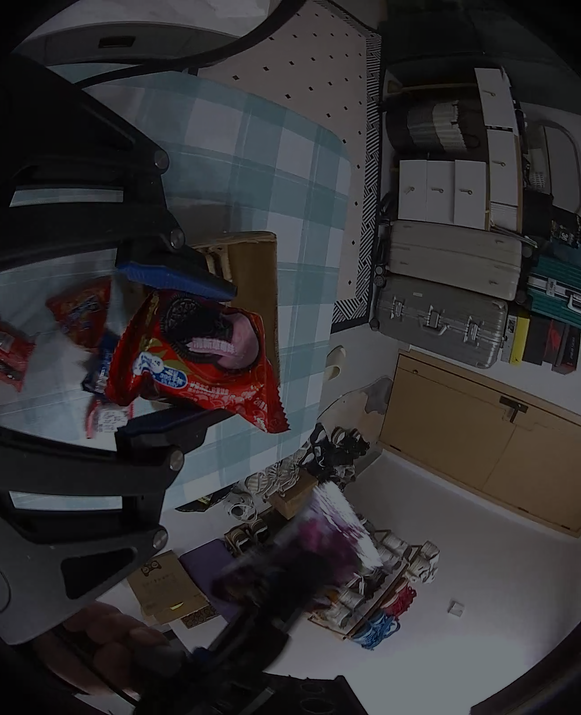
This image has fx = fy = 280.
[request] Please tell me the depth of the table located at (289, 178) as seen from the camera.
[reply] I'd say 47.8 cm.
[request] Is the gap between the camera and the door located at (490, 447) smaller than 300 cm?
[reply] Yep
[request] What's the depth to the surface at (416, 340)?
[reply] About 156.3 cm from the camera.
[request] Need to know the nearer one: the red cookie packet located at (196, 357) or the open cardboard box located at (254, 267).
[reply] The red cookie packet is the nearer one.
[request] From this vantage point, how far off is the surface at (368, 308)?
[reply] Roughly 184.1 cm from the viewpoint.
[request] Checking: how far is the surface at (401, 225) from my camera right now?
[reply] 150.3 cm.
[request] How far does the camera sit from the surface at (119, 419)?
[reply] I'd say 37.5 cm.
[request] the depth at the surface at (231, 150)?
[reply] Estimated at 37.2 cm.
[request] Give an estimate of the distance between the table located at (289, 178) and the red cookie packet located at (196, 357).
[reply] They're about 52.2 cm apart.
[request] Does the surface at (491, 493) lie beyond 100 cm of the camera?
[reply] Yep
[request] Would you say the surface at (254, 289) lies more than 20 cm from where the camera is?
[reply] Yep
